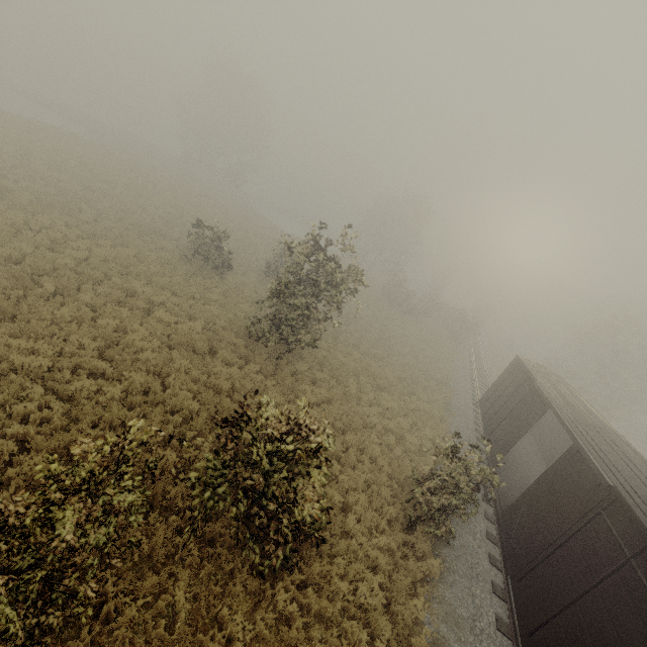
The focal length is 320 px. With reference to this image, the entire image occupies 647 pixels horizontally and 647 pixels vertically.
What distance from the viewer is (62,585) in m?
4.51

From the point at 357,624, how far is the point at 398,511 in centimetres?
371

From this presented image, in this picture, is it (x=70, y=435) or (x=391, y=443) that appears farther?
(x=391, y=443)

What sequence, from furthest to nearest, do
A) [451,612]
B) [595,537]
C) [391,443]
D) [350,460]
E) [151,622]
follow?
[391,443] > [350,460] > [451,612] > [595,537] > [151,622]

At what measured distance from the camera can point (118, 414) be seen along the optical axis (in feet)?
28.5

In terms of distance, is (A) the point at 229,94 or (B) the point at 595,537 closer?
(B) the point at 595,537

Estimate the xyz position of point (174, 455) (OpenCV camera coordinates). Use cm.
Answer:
(-374, 331, 812)

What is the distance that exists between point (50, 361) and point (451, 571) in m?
13.1

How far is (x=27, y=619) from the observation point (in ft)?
14.8

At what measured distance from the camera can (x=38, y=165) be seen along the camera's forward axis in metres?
21.2

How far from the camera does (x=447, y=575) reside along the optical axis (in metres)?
9.25

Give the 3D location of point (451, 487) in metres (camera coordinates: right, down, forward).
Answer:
(3.88, 4.98, 9.81)

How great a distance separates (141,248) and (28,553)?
1750 centimetres

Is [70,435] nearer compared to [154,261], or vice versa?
[70,435]

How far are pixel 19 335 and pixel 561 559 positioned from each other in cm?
1540

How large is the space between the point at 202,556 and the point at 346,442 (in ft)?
21.7

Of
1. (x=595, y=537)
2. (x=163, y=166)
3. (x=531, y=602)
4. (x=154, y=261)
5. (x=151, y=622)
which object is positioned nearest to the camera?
(x=151, y=622)

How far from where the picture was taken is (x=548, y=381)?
14.9 m

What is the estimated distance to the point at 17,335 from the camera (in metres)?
9.48
